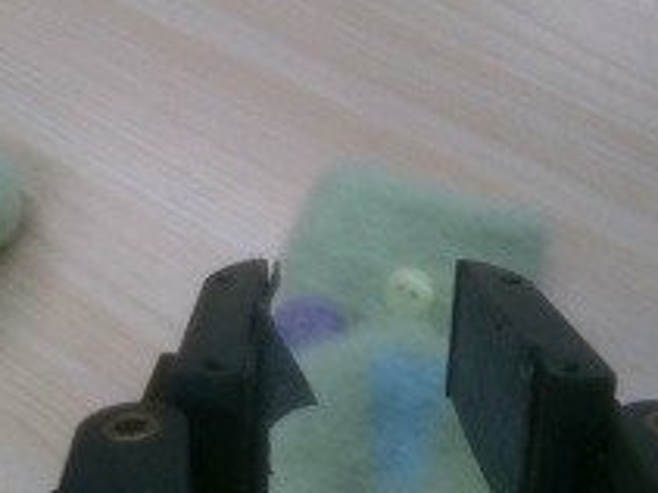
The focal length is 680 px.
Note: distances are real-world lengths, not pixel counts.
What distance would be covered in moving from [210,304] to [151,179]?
10.6cm

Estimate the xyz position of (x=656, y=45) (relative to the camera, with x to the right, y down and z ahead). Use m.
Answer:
(0.091, -0.056, 0.195)

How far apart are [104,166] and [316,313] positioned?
0.262 ft

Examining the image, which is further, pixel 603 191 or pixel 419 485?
pixel 603 191

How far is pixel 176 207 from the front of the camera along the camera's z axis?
0.18 m

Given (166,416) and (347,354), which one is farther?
(347,354)

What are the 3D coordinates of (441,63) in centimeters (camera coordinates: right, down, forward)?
(3.2, -5.2, 19.7)

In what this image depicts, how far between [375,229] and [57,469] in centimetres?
9.4

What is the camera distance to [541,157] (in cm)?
18.2

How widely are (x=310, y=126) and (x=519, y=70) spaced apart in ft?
0.20

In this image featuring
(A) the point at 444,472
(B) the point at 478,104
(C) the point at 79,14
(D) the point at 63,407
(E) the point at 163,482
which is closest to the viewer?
(E) the point at 163,482

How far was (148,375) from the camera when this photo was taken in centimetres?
16.3

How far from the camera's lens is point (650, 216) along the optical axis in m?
0.17

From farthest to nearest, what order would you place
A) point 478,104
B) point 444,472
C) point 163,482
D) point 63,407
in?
point 478,104 > point 63,407 > point 444,472 > point 163,482

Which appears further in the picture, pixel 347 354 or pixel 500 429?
pixel 347 354

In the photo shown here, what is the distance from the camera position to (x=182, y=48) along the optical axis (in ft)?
0.68

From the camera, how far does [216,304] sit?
0.09 meters

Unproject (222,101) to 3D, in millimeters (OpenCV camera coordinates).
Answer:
(-31, -42, 197)

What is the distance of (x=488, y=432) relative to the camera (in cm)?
8.8

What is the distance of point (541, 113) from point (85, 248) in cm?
12.8

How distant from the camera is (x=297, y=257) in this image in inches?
6.52

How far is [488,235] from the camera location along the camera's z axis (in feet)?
0.53

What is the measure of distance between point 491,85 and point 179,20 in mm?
97
